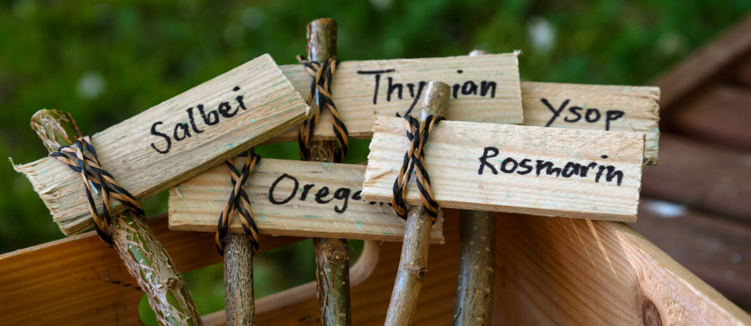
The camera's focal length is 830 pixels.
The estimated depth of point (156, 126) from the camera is 393 millimeters.
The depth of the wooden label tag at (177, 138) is 390 millimeters.
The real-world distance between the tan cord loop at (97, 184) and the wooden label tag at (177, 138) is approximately 42 millimeters.
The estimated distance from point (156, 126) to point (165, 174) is 25 millimeters.
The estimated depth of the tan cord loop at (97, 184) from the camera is 375 millimeters.
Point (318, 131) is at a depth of 407 millimeters.
